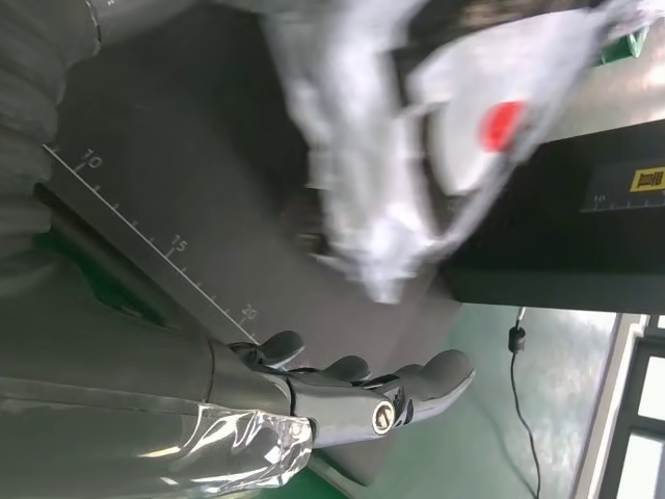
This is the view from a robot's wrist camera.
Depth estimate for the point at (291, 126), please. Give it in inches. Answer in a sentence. The point at (291, 126) sits about 10.0 inches away.
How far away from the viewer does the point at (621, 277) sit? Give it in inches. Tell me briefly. Maybe 9.5 inches.
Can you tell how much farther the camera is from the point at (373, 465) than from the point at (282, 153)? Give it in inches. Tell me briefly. 1.9 inches behind.
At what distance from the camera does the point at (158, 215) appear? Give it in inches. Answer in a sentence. Its depth is about 8.1 inches.
